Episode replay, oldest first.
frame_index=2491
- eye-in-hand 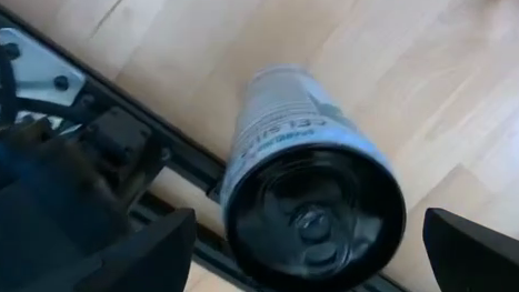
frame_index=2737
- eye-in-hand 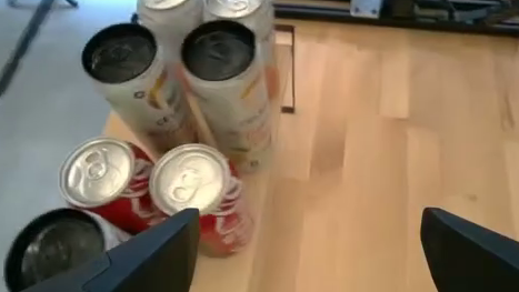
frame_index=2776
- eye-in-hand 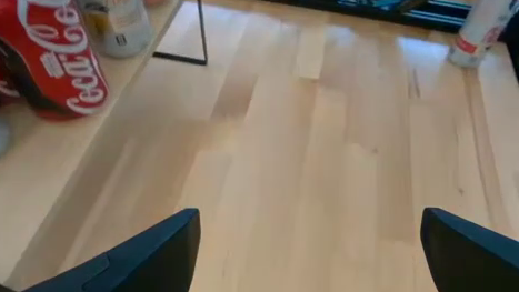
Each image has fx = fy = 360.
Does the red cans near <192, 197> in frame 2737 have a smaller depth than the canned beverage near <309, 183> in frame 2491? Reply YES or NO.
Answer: NO
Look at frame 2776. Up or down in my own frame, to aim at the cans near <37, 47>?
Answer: up
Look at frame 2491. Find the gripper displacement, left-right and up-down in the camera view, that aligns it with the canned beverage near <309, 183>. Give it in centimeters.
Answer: 0.0 right; 1.4 up
